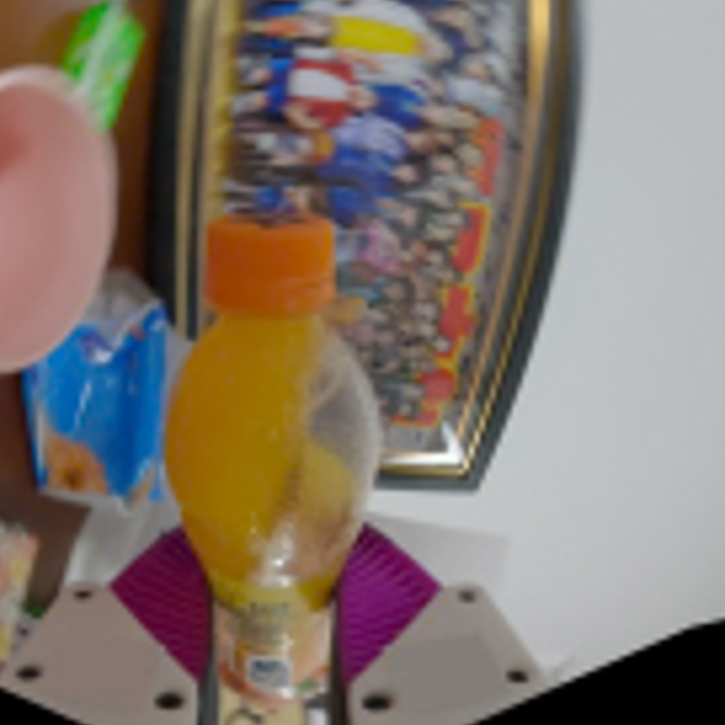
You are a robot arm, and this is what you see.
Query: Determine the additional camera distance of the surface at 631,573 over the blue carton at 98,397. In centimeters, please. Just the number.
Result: 44.6
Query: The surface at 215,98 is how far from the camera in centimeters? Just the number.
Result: 31.4
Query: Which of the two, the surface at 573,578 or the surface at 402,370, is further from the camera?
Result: surface at 573,578
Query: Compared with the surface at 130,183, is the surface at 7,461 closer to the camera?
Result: Yes
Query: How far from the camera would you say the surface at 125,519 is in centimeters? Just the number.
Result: 33.4
